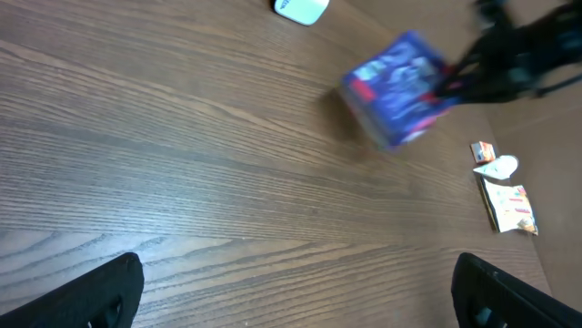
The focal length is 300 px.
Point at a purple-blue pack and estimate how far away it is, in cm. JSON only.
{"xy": [386, 87], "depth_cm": 39.9}
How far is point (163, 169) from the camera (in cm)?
29.4
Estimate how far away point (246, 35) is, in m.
0.426
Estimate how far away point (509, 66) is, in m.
0.300
